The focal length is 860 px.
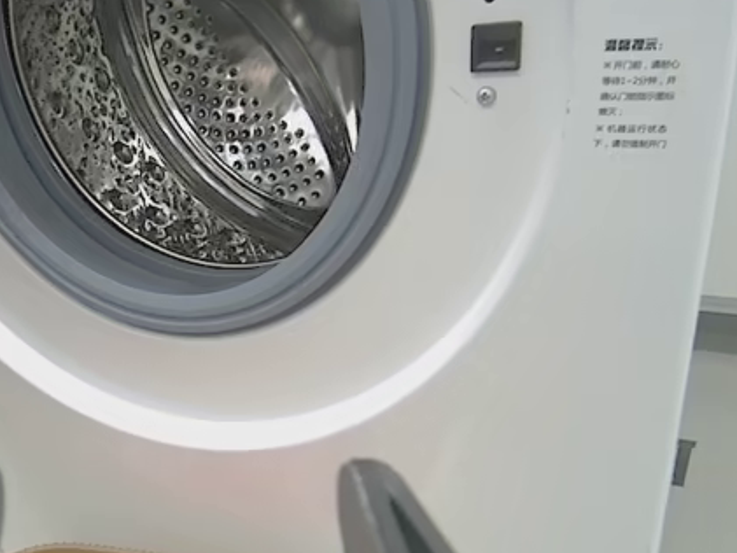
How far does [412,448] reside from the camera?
521 millimetres

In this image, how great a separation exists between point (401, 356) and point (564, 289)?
0.099 metres

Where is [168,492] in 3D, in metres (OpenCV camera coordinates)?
(-0.138, 0.150, 0.588)

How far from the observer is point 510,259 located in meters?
0.477

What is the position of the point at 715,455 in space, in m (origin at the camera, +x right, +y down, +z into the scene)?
(0.339, 0.182, 0.940)

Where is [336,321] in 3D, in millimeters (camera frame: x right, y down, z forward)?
(-19, 25, 529)

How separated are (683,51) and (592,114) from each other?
40mm

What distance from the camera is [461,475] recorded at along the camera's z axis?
0.520 metres

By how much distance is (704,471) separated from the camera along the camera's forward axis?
91.5cm

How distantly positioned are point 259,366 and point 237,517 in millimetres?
115

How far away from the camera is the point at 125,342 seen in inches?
22.43

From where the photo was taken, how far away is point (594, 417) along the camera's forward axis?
483 mm

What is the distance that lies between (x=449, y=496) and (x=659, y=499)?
0.110 metres

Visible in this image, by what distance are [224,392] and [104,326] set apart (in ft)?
0.313

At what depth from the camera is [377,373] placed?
0.529 meters

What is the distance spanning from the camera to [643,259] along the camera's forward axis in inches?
17.66

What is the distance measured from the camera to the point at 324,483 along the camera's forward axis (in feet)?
1.799
